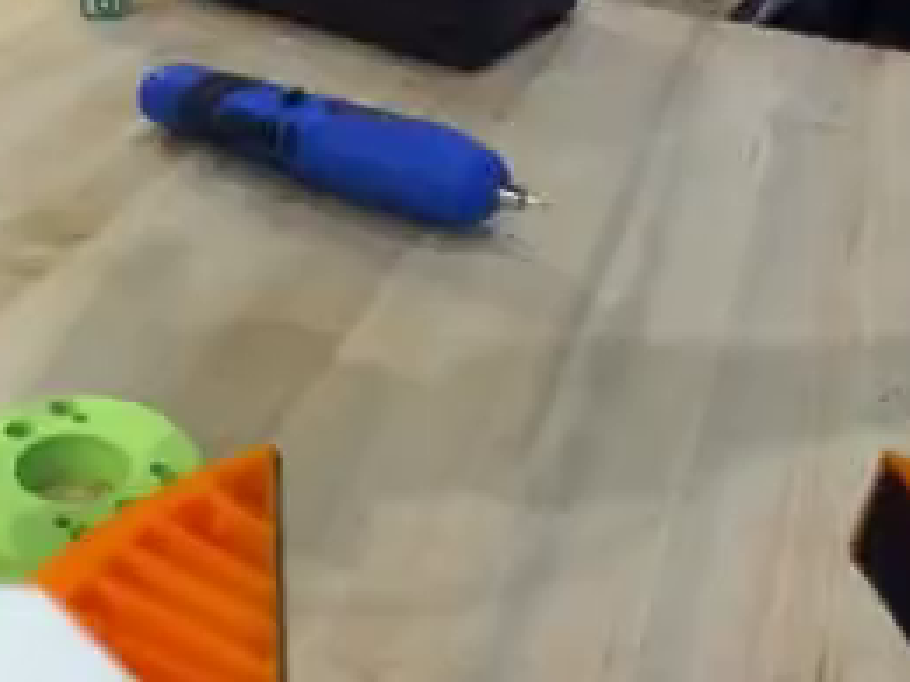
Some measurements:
Measured end to end, the blue screwdriver is approximately 0.22 metres.
The estimated width of the blue screwdriver is 0.04 metres.
The blue screwdriver at pixel column 397, row 166 and the lime-green disc at pixel column 61, row 456 are 0.25 metres apart.
